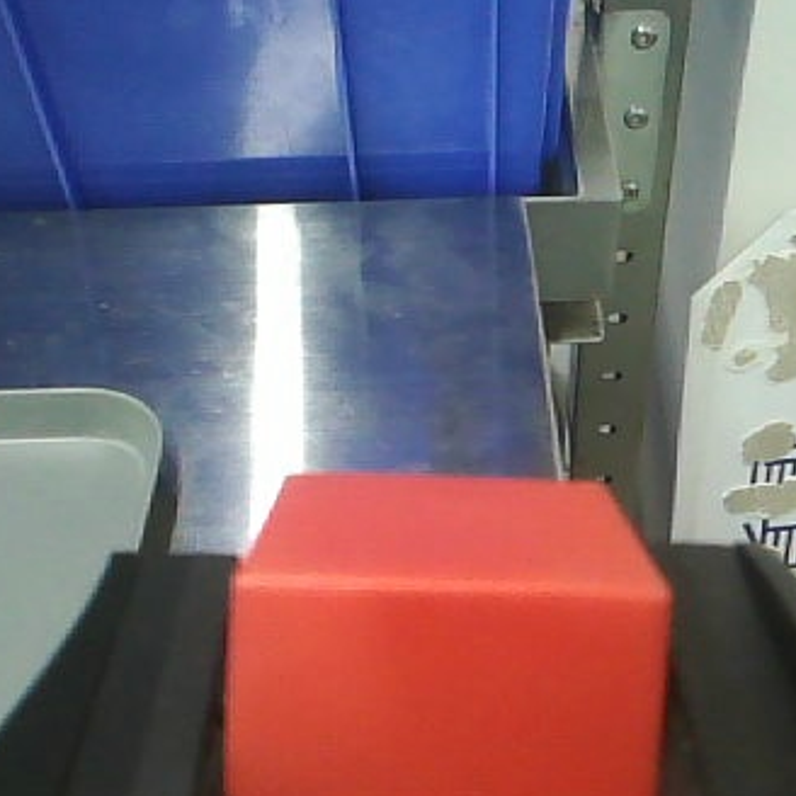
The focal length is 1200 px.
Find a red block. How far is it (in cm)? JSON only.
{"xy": [442, 726], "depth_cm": 8.9}
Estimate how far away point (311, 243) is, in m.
0.534
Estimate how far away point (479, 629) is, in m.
0.087
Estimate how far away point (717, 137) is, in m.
0.821
